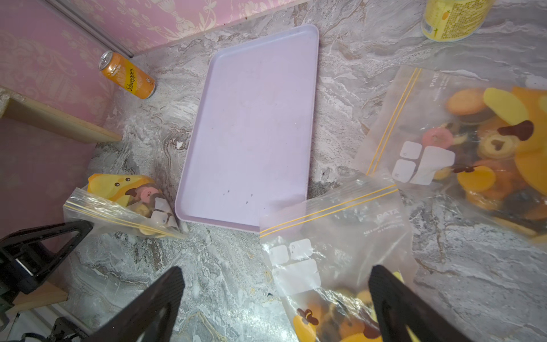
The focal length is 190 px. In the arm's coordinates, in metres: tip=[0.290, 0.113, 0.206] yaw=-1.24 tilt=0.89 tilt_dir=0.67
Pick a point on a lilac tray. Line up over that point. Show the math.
Lilac tray: pixel (246, 170)
Going straight down, the gripper lands at: (324, 259)
Offset right in the image ~ -0.136 m
Offset up in the image ~ 0.136 m
Image right, in the arm's axes = (cos(yaw), sin(yaw)) = (cos(-1.24), sin(-1.24)) = (0.325, -0.946)
Image up, in the arm's axes = (-sin(yaw), cos(yaw)) = (0.946, 0.325)
Move = offset right * image right + offset up * image up = -0.136 * (0.325, -0.946) + 0.136 * (0.946, 0.325) = (0.084, 0.173) m
Target = tip + move = (0.290, 0.113) + (0.084, 0.173) = (0.374, 0.286) m
Length of the move = sqrt(0.084**2 + 0.173**2) = 0.192 m
Lined up to begin with (within 0.02 m)? 0.192 >= 0.02, so no
